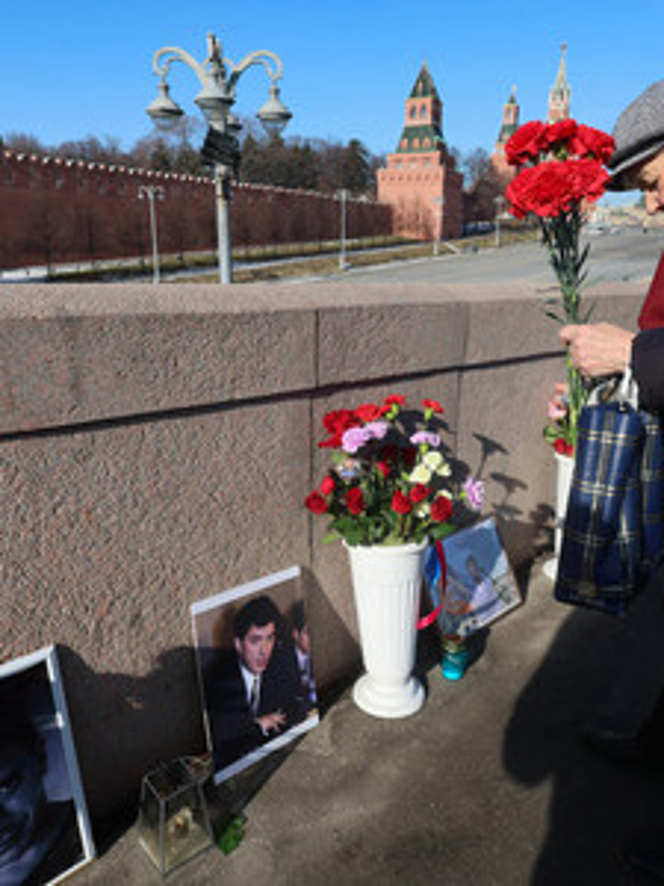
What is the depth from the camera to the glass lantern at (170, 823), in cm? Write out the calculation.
Opposite edges: (168, 761), (174, 871)
Real span across the line of sight ≈ 34.5 cm
Apparent span = √((174 - 168)² + (871 - 761)²) = 110 px
Focal length ≈ 670 px
Depth = focal length × real span / apparent span = 670 × 34.5 / 110 = 210.1 cm
